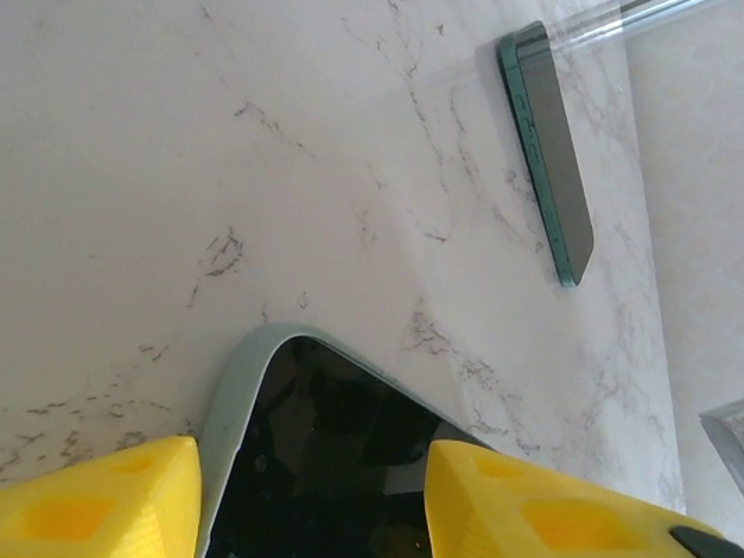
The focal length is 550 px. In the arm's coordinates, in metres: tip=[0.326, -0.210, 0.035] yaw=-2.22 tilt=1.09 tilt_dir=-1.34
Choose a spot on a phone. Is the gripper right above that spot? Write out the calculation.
Phone: at (523, 52)
Going straight down, the gripper lands at: (232, 461)
Offset right in the image: about 0.179 m
Offset up in the image: about 0.197 m
Image right, in the arm's axes = (cos(yaw), sin(yaw)) = (cos(-2.22), sin(-2.22)) = (-0.605, -0.797)
Image up, in the arm's axes = (-sin(yaw), cos(yaw)) = (0.797, -0.605)
Move = offset right * image right + offset up * image up = 0.179 * (-0.605, -0.797) + 0.197 * (0.797, -0.605) = (0.049, -0.262) m
New position = tip + move = (0.326, -0.210) + (0.049, -0.262) = (0.375, -0.472) m
Distance to move = sqrt(0.049^2 + (-0.262)^2) = 0.267 m
Lined up (within 0.02 m)? 0.267 >= 0.02, so no
